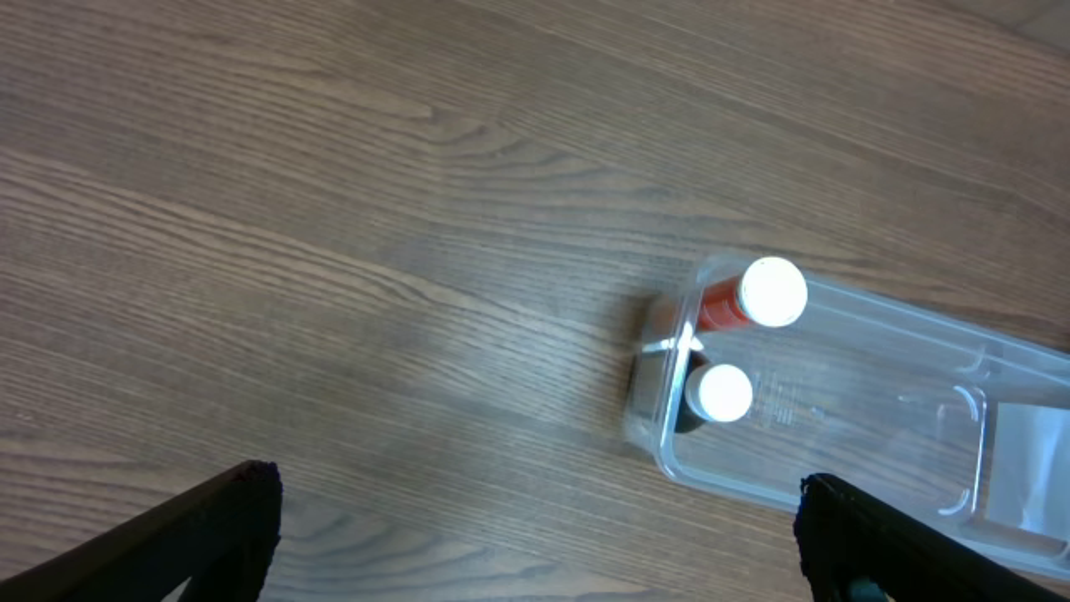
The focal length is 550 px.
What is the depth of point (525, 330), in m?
0.383
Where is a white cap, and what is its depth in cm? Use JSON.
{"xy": [774, 283], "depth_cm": 26.5}
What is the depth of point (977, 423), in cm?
43.6
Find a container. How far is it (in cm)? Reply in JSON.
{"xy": [908, 402], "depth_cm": 42.8}
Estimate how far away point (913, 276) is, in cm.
44.4
